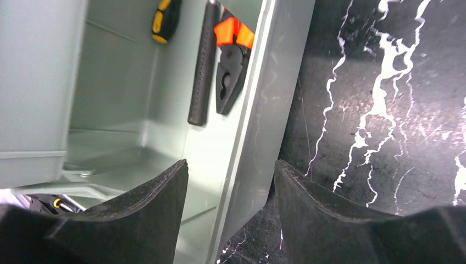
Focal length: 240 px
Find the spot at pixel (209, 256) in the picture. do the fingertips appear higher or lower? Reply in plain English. The fingertips are higher in the picture.
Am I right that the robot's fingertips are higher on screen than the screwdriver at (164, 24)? No.
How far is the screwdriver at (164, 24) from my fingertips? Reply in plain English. The separation between the fingertips and the screwdriver at (164, 24) measures 0.201 metres.
